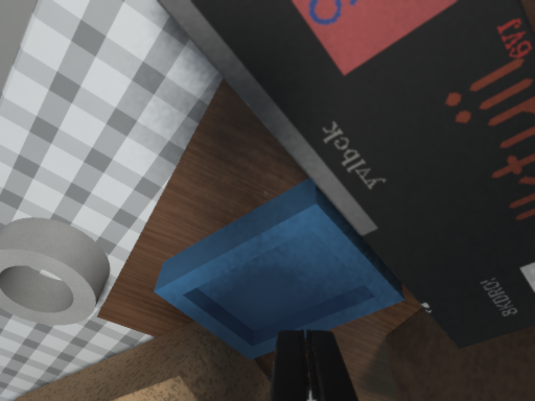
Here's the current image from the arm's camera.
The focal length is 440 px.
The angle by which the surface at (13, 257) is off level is 0°.
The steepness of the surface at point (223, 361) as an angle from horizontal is 90°.
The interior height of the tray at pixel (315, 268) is 0.008 m.
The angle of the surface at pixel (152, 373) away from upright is 21°.
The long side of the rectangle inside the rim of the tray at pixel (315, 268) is 0.066 m.
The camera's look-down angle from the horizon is 50°.
